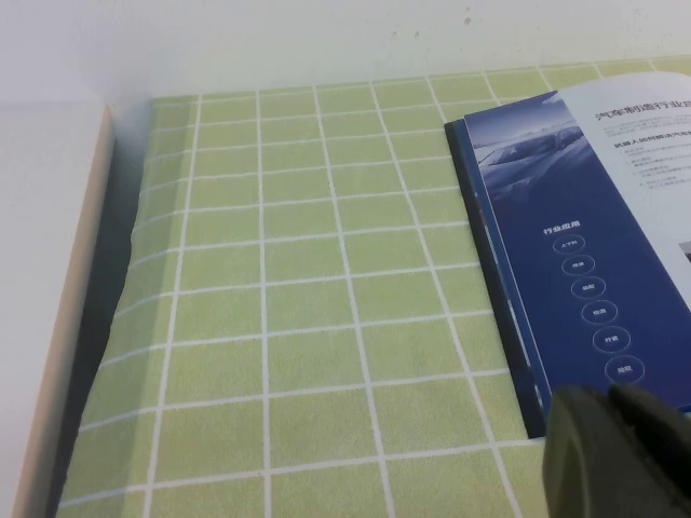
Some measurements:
Tell me how far it is between the point at <591, 469> and the book located at <583, 216>. A rough figure will do. Write numbers in words.
Answer: thirty-six centimetres
Check whether the distance from the camera to the book located at <583, 216> exceeds 68 centimetres. True or false?
Answer: false
Quick check: how far is the point at <136, 468> from the point at <174, 199>? A rough figure will do. Write numbers in words.
Answer: twenty-three centimetres
Quick one: depth of the point at <136, 468>? A rough figure will do. Write numbers in words.
Answer: thirty centimetres
Does the camera see the point at <463, 255> at a greater distance than the point at <362, 46>? True or false?
Answer: false
